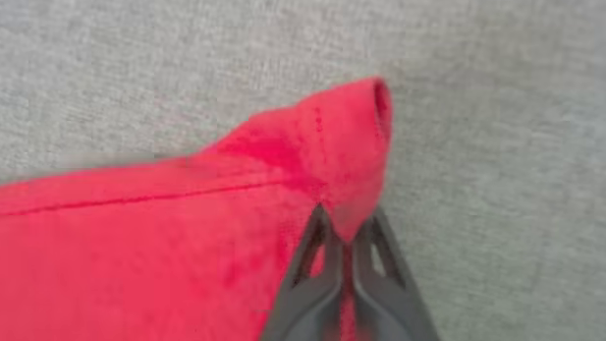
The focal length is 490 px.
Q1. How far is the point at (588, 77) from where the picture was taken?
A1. Depth: 13 cm.

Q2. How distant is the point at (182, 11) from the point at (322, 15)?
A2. Just about 4 cm.

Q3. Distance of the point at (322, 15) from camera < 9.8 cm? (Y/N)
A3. N

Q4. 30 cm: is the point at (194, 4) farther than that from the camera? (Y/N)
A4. N

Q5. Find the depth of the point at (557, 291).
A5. That's 13 cm.

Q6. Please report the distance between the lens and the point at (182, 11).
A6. Roughly 15 cm.

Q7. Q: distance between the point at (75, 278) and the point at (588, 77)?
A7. Approximately 17 cm.

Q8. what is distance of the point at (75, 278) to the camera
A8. 16 cm.

